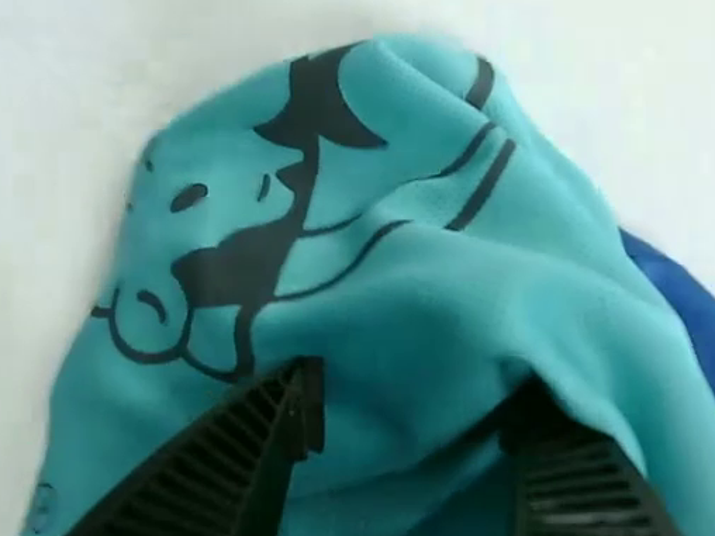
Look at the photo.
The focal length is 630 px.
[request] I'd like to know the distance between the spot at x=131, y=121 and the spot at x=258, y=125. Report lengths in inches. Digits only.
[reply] 2.2
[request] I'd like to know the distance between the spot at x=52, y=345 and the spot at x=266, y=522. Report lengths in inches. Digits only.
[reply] 4.6
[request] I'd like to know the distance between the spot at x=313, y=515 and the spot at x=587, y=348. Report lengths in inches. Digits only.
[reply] 2.8
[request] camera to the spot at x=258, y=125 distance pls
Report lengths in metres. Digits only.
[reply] 0.163
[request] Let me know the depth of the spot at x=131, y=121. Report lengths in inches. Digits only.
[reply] 7.7
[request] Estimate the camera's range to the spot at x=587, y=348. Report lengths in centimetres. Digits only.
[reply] 11.2
